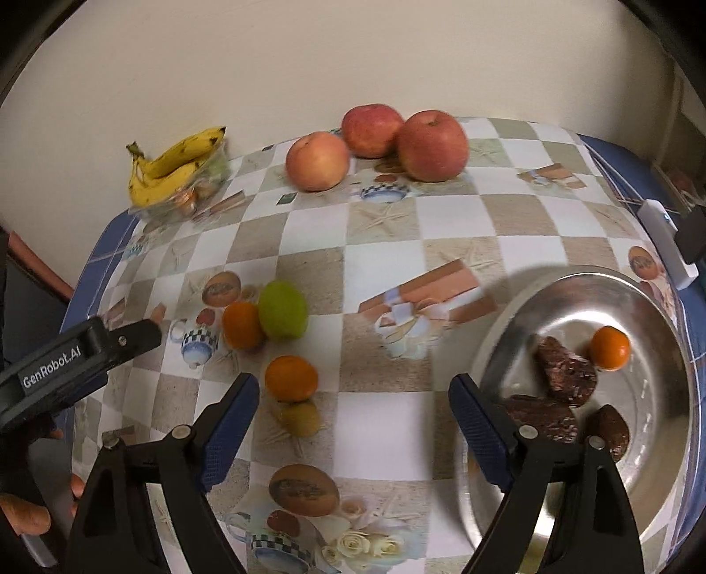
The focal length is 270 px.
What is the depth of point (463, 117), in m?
0.307
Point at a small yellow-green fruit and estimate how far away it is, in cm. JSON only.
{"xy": [302, 418], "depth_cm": 16.3}
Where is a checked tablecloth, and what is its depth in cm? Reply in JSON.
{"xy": [384, 230], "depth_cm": 23.4}
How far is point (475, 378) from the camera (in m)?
0.139
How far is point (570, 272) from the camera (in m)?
0.148
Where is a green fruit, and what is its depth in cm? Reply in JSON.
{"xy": [283, 310], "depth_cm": 18.8}
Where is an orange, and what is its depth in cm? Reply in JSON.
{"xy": [242, 325], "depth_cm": 19.4}
